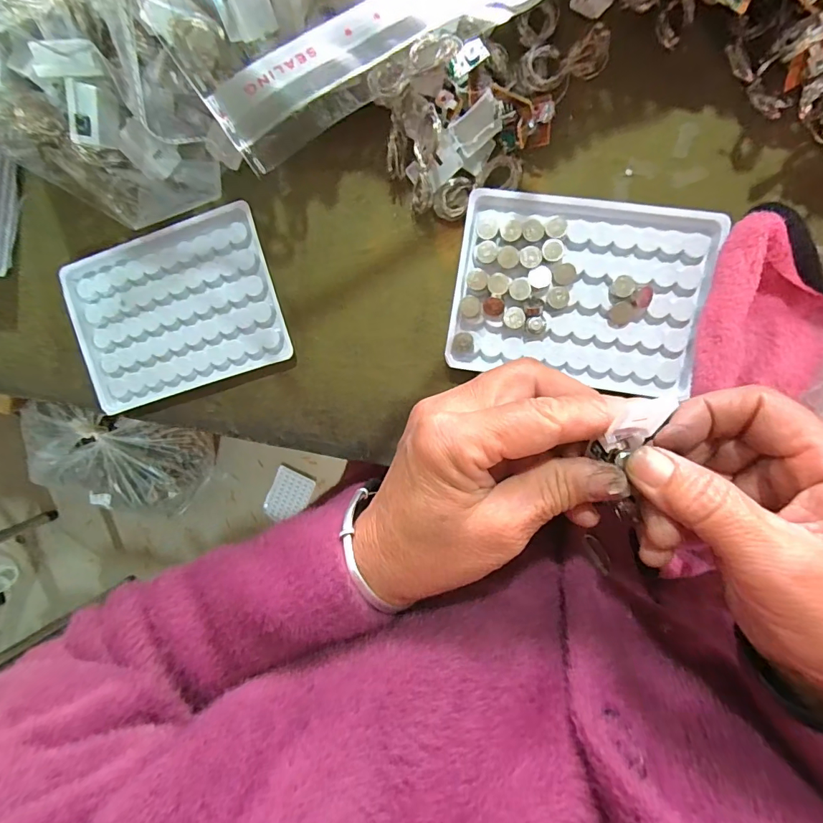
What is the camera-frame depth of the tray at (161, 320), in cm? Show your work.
Edge pixels: (77, 339), (271, 277)
Physical span parallel to the image plane ≈ 12.4 cm
Span in the image = √((271 - 77)² + (339 - 277)²) = 204 px
Focal length ≈ 450 px
Depth = focal length × physical span / span in the image = 450 × 12.4 / 204 = 27.4 cm
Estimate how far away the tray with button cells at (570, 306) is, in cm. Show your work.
Edge pixels: (456, 273), (702, 309)
Physical span parallel to the image plane ≈ 13.0 cm
Span in the image = √((702 - 456)² + (309 - 273)²) = 249 px
Depth = focal length × physical span / span in the image = 450 × 13.0 / 249 = 23.5 cm
